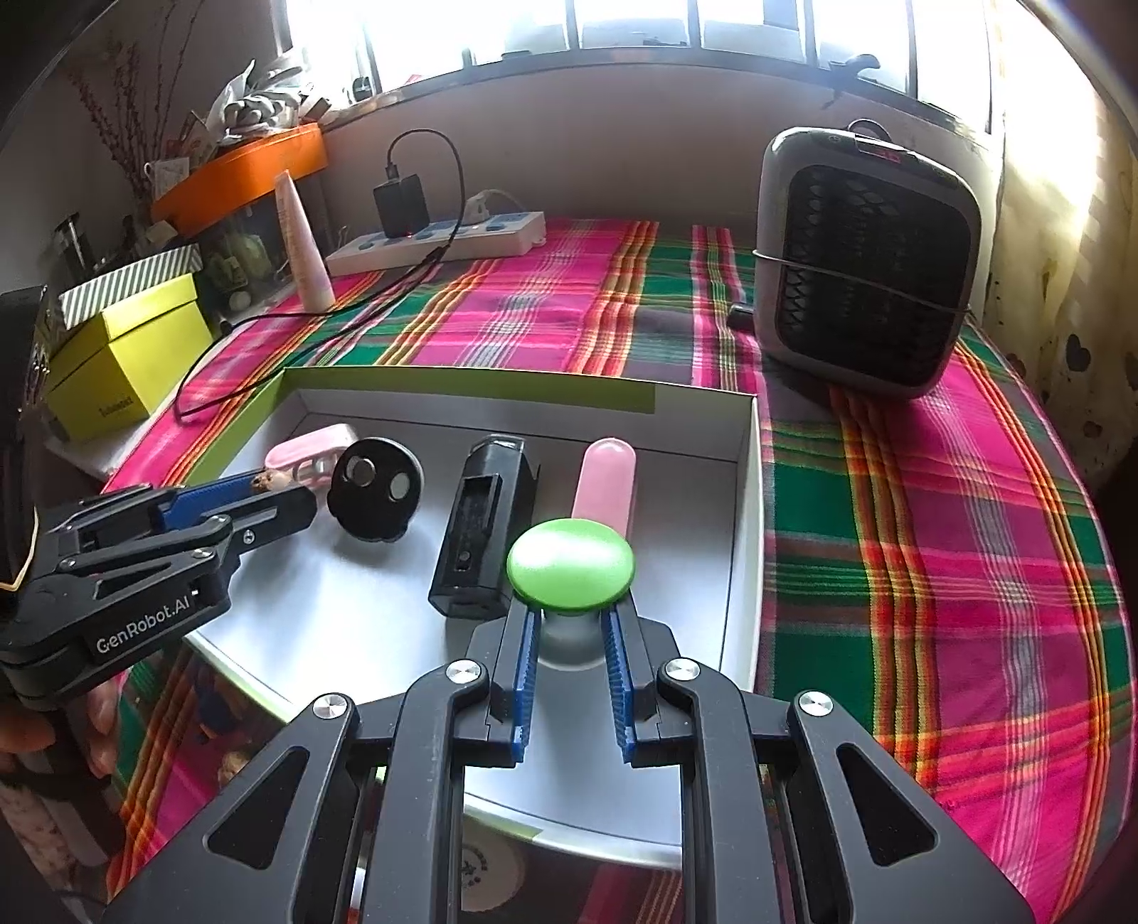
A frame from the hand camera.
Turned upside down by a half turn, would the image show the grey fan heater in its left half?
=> yes
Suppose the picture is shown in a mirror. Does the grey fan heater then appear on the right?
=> no
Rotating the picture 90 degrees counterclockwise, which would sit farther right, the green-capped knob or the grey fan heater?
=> the green-capped knob
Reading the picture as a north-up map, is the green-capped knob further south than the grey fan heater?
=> yes
